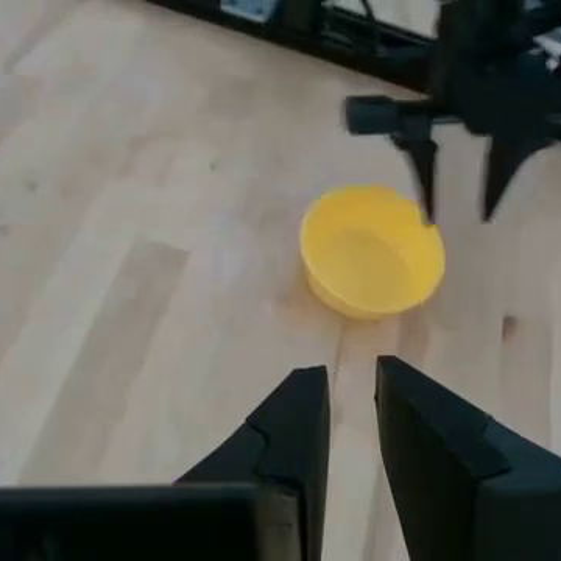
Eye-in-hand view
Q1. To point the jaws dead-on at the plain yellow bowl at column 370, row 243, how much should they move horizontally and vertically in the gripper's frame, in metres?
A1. You'd move 0.051 metres right and 0.064 metres down.

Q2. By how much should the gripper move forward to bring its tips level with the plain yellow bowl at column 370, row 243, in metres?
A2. About 0.343 metres.

